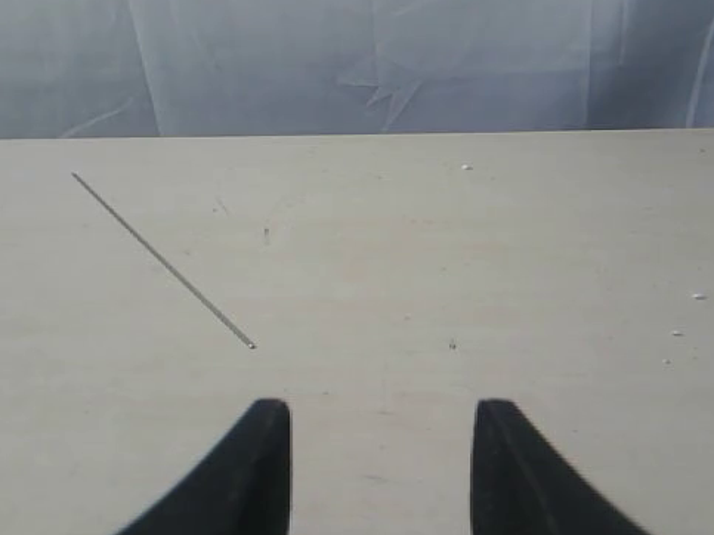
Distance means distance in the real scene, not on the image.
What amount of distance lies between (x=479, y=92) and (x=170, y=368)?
468 mm

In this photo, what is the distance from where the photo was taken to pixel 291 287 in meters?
0.473

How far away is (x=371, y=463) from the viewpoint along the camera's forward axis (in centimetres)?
35.0

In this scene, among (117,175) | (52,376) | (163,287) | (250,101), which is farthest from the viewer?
(250,101)

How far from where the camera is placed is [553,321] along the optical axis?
1.432 ft

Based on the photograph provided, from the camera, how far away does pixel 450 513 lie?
325mm

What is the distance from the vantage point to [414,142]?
2.163ft

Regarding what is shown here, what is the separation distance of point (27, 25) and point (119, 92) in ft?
0.325

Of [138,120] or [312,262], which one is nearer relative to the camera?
[312,262]

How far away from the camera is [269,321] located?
444 millimetres

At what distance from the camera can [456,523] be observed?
321mm

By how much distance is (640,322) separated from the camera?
433 mm

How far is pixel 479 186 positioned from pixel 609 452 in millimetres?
280

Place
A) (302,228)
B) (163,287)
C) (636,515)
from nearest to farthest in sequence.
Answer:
(636,515) → (163,287) → (302,228)

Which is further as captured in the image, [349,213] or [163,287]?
[349,213]

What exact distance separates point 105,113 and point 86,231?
27.1 centimetres

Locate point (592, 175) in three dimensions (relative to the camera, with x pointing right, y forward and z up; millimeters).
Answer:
(195, 596, 77)

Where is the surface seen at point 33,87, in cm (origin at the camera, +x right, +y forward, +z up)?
(-32.6, 75.3, 18.1)

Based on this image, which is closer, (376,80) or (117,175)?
(117,175)

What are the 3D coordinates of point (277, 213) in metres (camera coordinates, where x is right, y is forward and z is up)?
(-0.060, 0.554, 0.041)

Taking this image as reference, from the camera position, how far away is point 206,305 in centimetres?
45.8

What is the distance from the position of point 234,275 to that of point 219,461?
1.303ft

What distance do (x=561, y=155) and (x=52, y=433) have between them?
1.483 feet
